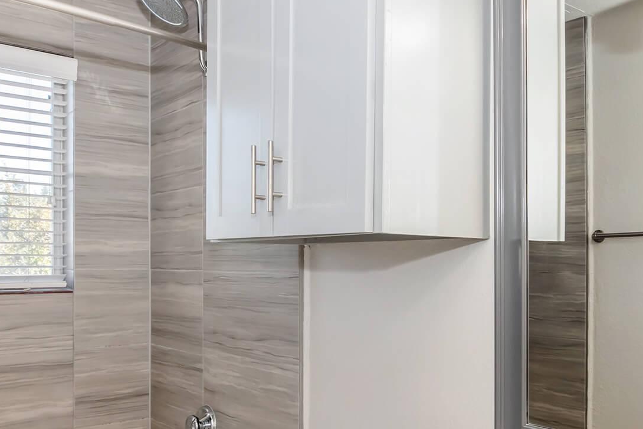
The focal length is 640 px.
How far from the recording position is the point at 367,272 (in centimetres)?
165

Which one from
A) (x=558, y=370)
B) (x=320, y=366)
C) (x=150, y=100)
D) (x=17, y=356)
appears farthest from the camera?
(x=150, y=100)

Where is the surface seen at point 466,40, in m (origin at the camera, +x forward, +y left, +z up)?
(1.34, -0.30, 0.34)

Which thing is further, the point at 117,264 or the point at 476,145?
the point at 117,264

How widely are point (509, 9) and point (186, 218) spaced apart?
1398 millimetres

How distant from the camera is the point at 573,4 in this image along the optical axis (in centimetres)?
126

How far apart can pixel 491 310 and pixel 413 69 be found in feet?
1.68

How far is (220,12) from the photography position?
1.62m

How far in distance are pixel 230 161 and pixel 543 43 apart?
2.37 feet

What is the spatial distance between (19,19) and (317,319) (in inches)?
61.1

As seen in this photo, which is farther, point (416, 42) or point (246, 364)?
point (246, 364)

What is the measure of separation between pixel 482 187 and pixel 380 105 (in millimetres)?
309

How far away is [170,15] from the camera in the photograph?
7.32ft

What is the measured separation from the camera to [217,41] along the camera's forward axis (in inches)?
63.9

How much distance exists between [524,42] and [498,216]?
0.35 meters

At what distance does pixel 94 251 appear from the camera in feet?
8.09

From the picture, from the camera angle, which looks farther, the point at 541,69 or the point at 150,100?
the point at 150,100

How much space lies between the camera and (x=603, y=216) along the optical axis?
3.82ft

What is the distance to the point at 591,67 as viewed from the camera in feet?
3.98

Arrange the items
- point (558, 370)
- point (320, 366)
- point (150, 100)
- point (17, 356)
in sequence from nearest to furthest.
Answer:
point (558, 370), point (320, 366), point (17, 356), point (150, 100)

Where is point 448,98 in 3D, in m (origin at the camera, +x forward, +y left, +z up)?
(1.30, -0.25, 0.22)

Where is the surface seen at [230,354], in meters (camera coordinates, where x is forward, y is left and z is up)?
(2.08, 0.30, -0.47)

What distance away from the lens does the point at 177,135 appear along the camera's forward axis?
246cm
